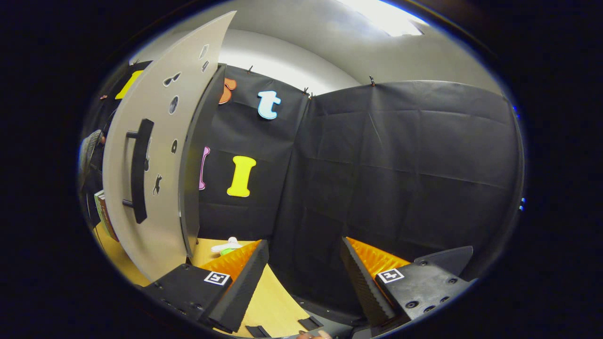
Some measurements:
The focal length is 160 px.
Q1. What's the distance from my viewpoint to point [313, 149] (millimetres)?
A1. Point [313, 149] sits about 1058 millimetres away.

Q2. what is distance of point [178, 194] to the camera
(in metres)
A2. About 0.355 metres from the camera.

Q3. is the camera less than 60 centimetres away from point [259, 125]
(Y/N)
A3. N

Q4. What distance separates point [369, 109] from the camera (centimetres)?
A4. About 82.5 centimetres from the camera.

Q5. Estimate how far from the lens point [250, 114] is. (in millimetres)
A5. Its depth is about 957 millimetres.

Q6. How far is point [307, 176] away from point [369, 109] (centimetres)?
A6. approx 66.7 centimetres

